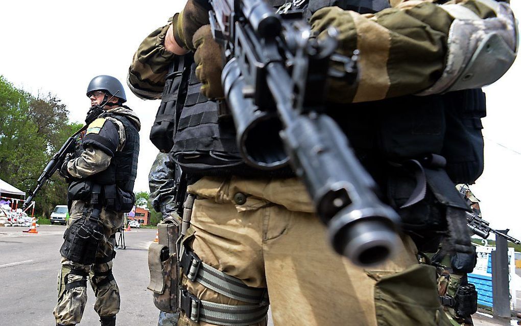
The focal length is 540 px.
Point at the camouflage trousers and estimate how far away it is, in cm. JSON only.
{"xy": [94, 274], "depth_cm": 339.1}
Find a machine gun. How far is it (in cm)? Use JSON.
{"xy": [53, 165], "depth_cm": 394.3}
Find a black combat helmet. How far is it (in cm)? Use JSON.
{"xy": [107, 86], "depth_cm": 392.3}
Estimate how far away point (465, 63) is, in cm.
150.6
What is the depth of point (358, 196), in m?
1.141
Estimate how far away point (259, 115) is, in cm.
128.3
